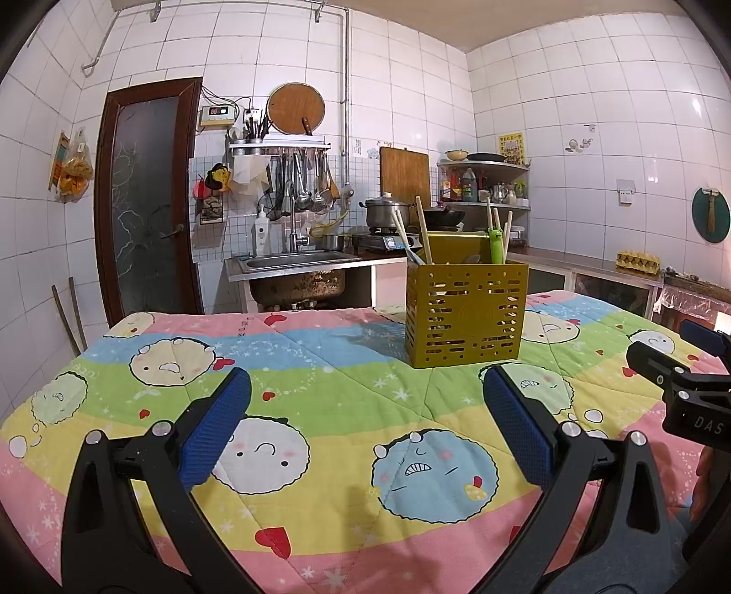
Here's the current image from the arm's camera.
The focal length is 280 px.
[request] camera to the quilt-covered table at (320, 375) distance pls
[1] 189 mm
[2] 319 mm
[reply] 2
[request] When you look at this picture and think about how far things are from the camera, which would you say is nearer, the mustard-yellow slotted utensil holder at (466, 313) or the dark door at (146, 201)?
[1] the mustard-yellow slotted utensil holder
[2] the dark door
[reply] 1
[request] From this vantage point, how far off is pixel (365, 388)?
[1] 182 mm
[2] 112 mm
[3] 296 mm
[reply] 3
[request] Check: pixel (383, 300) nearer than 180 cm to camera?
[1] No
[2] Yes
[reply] 2
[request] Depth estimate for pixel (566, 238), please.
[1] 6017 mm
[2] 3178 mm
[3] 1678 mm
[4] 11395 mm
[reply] 3
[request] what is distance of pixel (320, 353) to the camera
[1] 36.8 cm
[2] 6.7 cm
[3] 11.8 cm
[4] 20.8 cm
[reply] 1
